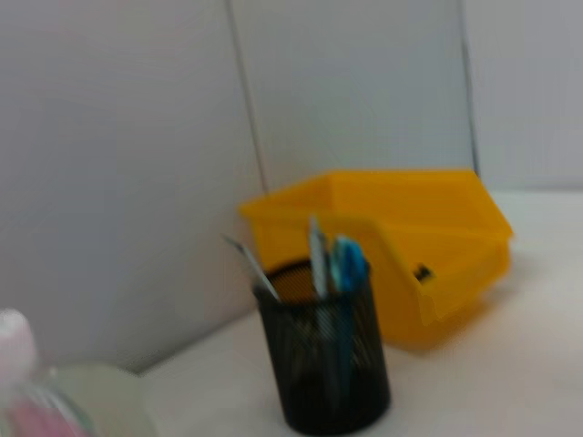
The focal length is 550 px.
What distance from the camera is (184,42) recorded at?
20.81 inches

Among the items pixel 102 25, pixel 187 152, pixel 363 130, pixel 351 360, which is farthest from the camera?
pixel 363 130

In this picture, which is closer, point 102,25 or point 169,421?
point 169,421

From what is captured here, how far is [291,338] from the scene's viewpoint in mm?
364

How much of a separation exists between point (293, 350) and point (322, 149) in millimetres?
335

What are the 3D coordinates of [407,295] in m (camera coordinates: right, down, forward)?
(0.094, 0.058, 0.429)

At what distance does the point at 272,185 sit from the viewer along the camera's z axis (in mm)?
610

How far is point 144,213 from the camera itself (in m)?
0.52

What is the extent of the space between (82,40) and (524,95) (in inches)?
23.29

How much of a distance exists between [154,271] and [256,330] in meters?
0.11

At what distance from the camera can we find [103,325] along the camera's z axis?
50.0 cm

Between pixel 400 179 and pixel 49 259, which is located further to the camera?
pixel 400 179

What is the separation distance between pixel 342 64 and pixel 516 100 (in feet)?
0.95

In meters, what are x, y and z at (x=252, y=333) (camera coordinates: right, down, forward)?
(-0.031, 0.107, 0.526)

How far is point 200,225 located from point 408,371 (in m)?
0.25

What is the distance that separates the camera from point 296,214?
50.3 centimetres

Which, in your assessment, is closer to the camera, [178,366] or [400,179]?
[178,366]

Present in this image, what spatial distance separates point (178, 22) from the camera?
52.3 centimetres

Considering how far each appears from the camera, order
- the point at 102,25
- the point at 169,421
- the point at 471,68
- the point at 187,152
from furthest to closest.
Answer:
the point at 471,68 > the point at 187,152 > the point at 102,25 > the point at 169,421

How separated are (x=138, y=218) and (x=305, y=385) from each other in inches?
9.22

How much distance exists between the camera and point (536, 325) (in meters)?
0.43

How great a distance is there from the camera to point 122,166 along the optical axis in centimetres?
49.8

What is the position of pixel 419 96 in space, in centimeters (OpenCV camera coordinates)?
(18.4, -17.1, 76.2)
